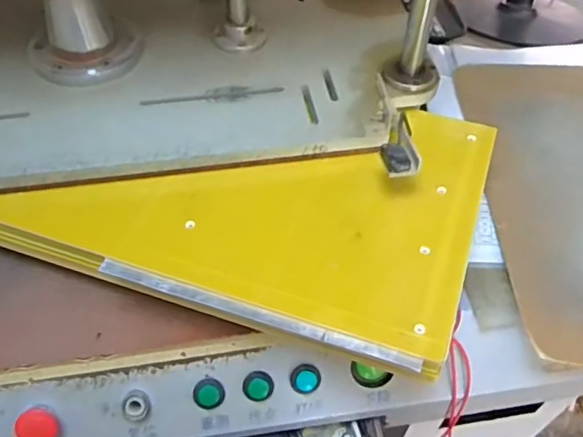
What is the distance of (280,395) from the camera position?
1.914ft

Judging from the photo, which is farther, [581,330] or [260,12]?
[260,12]

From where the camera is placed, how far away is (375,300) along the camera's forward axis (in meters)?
0.50

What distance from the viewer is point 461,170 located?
593 mm

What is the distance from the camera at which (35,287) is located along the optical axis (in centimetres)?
60.8

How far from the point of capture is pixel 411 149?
53.9 cm

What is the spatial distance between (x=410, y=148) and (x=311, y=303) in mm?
176

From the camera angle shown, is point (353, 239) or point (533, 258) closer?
point (353, 239)

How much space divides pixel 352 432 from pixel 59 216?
0.40 metres

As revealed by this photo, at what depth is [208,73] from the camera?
658 mm

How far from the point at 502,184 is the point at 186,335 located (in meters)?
0.41

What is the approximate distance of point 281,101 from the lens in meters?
0.63

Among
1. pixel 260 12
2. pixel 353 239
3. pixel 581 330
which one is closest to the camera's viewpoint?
pixel 353 239

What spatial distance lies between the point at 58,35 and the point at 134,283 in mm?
303

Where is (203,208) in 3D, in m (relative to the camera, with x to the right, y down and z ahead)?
(-0.086, -0.009, 0.553)

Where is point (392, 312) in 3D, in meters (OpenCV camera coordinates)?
(0.088, 0.082, 0.488)

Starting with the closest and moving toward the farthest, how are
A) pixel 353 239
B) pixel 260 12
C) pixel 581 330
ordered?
pixel 353 239 → pixel 581 330 → pixel 260 12

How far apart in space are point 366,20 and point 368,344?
464mm

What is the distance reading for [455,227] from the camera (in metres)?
0.54

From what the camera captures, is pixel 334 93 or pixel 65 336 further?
pixel 334 93

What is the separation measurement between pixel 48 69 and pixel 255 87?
23.2cm

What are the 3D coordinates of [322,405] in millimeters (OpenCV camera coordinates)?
(33, 202, 591)

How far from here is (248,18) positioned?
0.68 m
